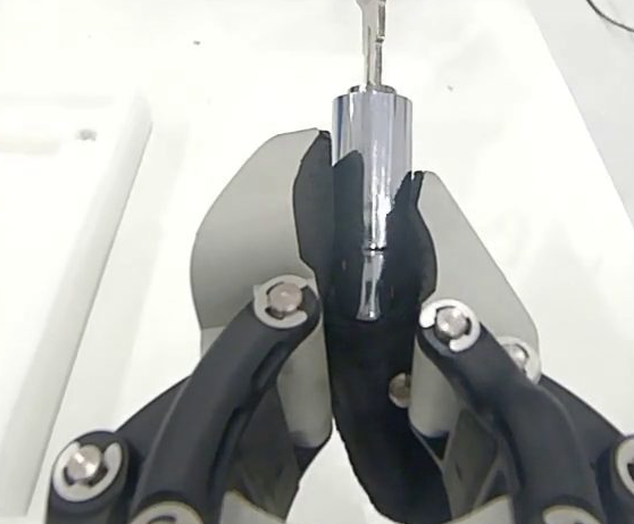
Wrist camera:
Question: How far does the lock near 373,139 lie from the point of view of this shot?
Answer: It's about 4.5 in away.

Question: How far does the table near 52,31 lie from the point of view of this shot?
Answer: It's about 21.5 in away.

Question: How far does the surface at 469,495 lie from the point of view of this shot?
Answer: It's about 3.4 in away.

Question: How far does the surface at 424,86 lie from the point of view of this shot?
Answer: It's about 19.4 in away.

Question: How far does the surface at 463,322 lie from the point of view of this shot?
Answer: It's about 3.4 in away.

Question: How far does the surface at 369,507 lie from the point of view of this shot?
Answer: It's about 11.9 in away.

